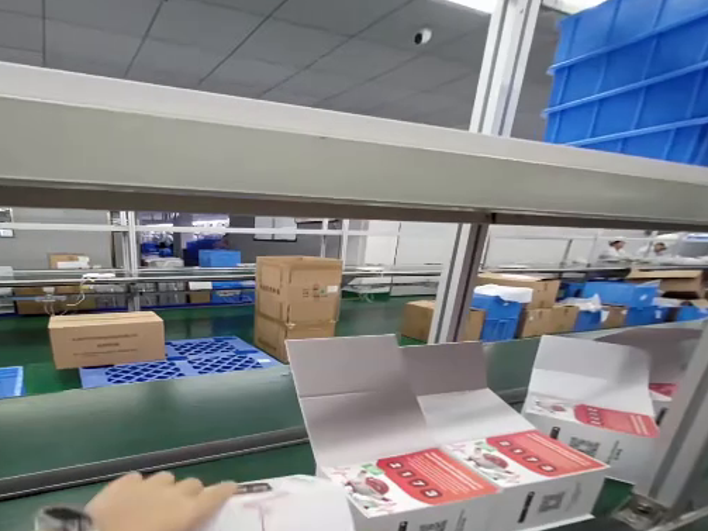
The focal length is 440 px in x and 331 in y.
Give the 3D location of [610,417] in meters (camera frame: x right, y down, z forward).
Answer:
(0.372, 0.302, 0.700)

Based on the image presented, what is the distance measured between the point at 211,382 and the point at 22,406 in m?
0.395

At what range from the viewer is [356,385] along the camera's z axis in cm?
53.5

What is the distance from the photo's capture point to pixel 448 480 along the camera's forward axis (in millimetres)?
453

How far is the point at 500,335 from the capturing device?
161.24 inches

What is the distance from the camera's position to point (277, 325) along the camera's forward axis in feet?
9.368

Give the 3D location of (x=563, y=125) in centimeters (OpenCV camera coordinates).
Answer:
(22.5, -19.9, 61.5)

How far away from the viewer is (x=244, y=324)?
3974 millimetres

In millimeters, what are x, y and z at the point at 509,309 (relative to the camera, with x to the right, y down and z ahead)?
(1304, 538, 4162)

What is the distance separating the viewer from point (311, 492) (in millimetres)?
330

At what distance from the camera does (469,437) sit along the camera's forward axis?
1.904ft

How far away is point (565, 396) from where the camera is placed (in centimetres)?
77.8

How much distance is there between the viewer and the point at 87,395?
790mm
